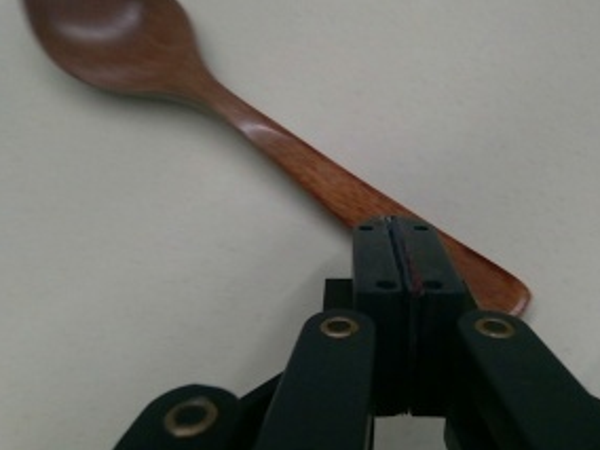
- Guess how far the spot at (201, 138) is from the lens.
1) 165 millimetres
2) 246 millimetres
3) 111 millimetres
4) 367 millimetres
- 1)
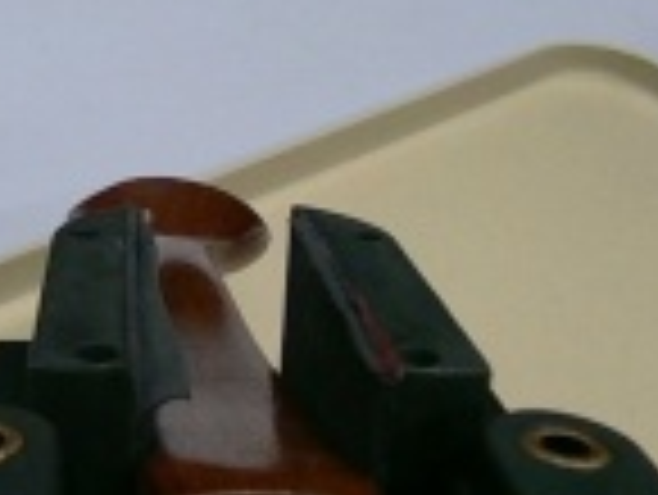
- Guess how far the spot at (283, 456) is from the lens.
1) 637 millimetres
2) 84 millimetres
3) 165 millimetres
4) 324 millimetres
- 2)
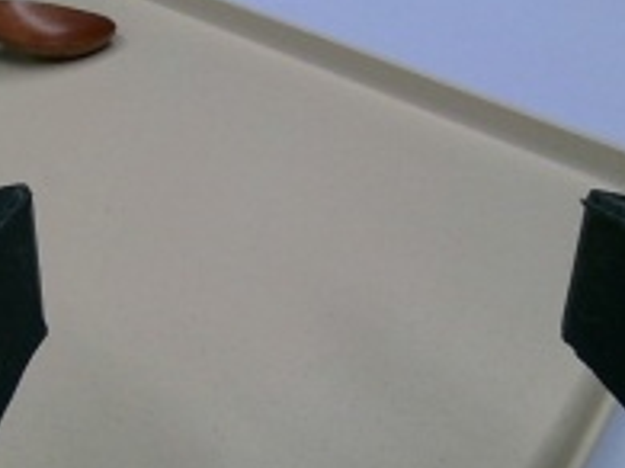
- Guess how far the spot at (238, 62) is from the lens.
1) 176 millimetres
2) 704 millimetres
3) 1410 millimetres
4) 352 millimetres
- 4)
